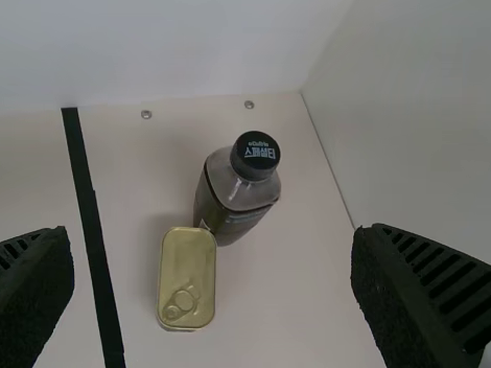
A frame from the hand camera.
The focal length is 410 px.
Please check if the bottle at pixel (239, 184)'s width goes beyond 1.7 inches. yes
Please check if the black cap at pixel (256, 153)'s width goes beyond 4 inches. no
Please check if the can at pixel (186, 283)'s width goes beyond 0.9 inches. yes
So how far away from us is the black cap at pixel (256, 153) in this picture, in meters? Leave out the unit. 0.337
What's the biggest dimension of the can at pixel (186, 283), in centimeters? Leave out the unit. 10.1
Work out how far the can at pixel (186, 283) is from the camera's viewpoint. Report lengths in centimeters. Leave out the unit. 40.0
